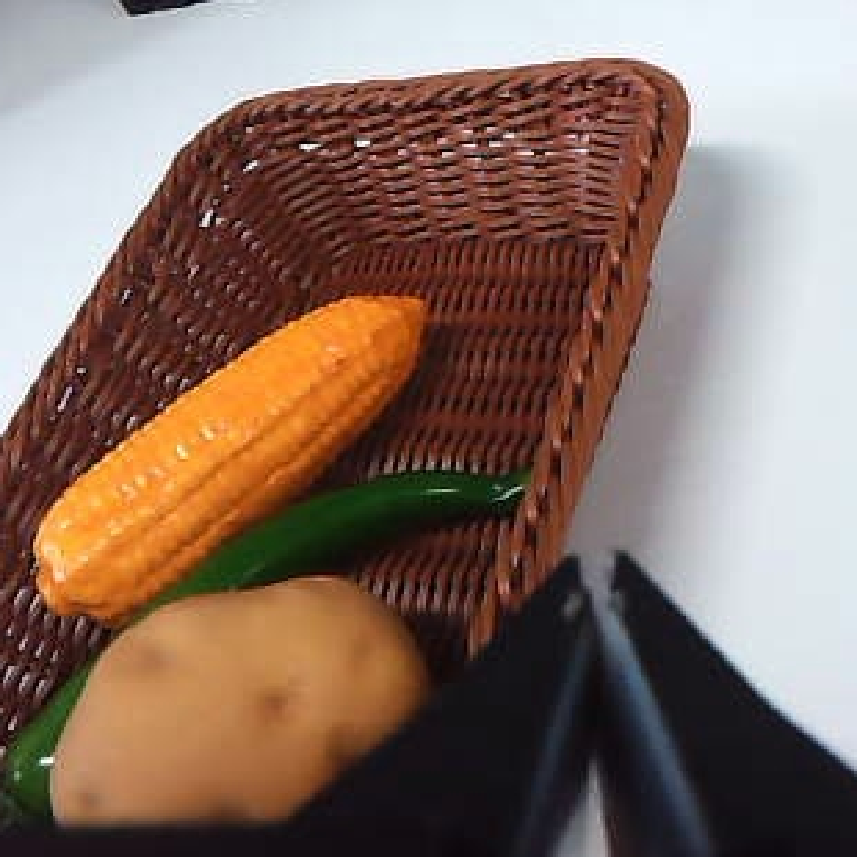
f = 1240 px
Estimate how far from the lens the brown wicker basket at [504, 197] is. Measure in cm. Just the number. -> 44.4
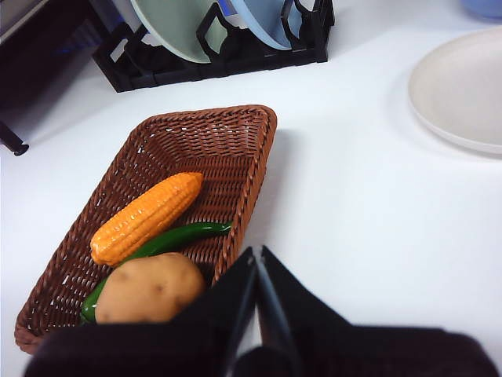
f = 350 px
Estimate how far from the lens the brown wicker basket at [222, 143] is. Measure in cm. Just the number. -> 44.3
